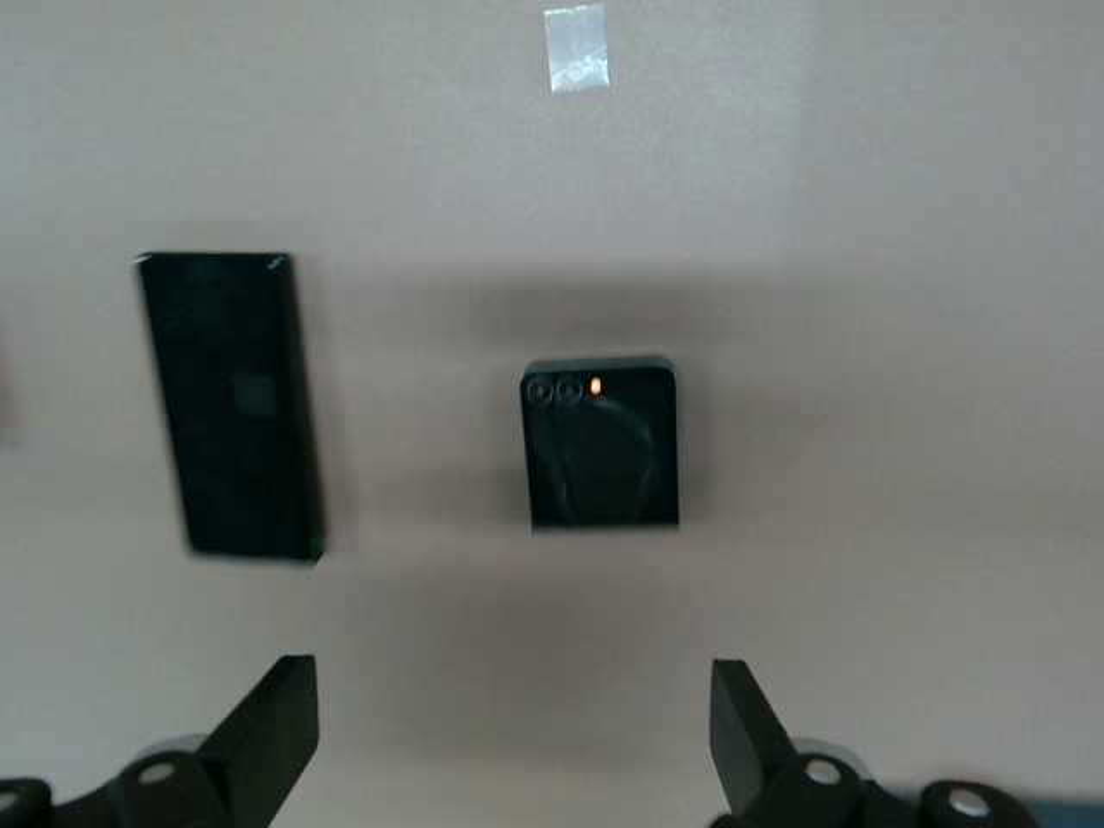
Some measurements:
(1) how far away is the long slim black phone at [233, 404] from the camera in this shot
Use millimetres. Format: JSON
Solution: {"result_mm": 323}
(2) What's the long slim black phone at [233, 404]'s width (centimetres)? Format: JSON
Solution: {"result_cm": 7.3}
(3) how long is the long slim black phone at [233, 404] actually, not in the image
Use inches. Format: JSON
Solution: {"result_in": 6.2}
